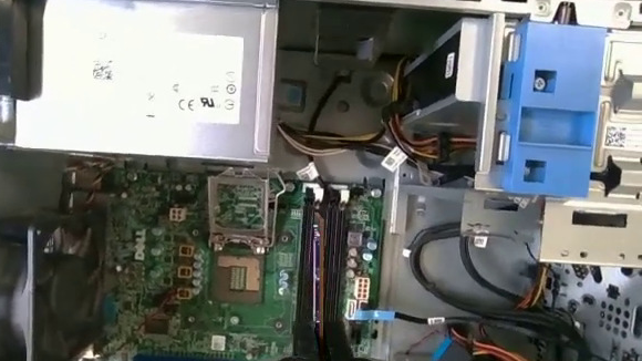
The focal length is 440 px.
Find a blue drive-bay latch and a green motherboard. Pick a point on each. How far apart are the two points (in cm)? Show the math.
Blue drive-bay latch: at (549, 91), depth ≈ 21.2 cm
Green motherboard: at (197, 298), depth ≈ 37.4 cm
Difference in the image plane ≈ 24.4 cm
Depth difference = 37.4 − 21.2 = 16.2 cm
Distance = √(difference in the image plane² + depth difference²) = √(24.4² + 16.2²) = 29.3 cm
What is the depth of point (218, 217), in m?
0.367
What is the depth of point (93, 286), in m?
0.306
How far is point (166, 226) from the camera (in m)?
0.368
